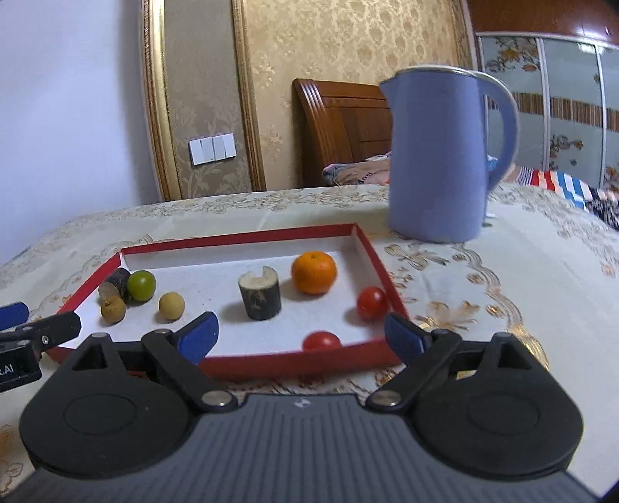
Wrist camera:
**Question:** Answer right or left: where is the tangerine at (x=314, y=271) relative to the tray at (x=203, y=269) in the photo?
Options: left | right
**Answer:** right

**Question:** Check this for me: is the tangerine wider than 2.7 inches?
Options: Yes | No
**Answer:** No

